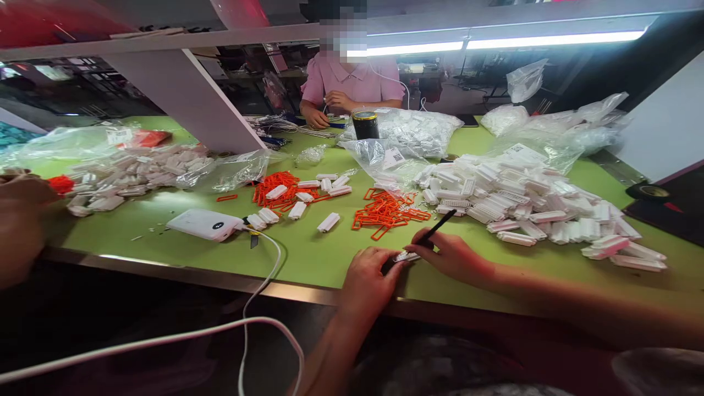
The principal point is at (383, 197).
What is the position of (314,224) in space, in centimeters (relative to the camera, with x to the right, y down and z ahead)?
(-14.9, 7.8, 38.8)

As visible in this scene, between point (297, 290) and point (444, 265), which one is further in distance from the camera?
point (297, 290)

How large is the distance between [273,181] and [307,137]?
0.34 m

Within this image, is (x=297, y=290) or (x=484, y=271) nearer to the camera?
(x=484, y=271)

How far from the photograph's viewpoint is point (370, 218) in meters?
0.38

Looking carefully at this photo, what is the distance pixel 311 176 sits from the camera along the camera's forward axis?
1.746 ft

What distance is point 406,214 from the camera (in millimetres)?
391

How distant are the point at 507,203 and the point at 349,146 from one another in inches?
14.40

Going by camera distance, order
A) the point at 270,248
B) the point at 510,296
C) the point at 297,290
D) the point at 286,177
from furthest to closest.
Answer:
1. the point at 286,177
2. the point at 270,248
3. the point at 297,290
4. the point at 510,296

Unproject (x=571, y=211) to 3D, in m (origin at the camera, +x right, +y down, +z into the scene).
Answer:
(0.365, 0.037, 0.347)

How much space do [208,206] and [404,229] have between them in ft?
1.68

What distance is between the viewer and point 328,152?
0.59m

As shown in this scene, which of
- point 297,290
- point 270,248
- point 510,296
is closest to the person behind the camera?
point 510,296

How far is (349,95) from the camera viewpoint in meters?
0.86

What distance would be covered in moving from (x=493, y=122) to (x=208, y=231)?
36.43 inches

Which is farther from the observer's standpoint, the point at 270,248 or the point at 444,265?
the point at 270,248

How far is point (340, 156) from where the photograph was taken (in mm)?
589

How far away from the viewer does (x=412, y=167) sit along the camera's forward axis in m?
0.52

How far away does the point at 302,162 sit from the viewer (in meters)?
0.57

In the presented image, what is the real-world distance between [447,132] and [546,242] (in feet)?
1.52

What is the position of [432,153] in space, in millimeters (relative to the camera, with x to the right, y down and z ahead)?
(145, -169, 526)

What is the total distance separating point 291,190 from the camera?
1.539ft

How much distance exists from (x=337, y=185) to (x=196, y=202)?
15.33 inches
